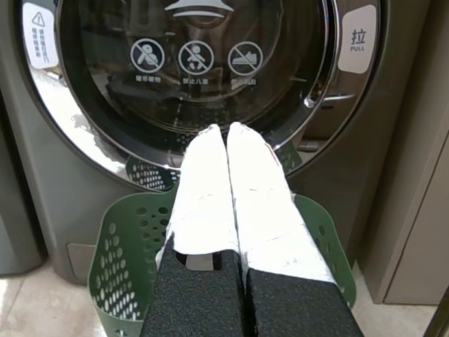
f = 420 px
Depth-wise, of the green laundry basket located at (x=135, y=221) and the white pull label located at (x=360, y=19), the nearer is the white pull label.
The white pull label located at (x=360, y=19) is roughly 0.049 meters across.
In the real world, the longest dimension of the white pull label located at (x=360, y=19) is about 0.093 meters.
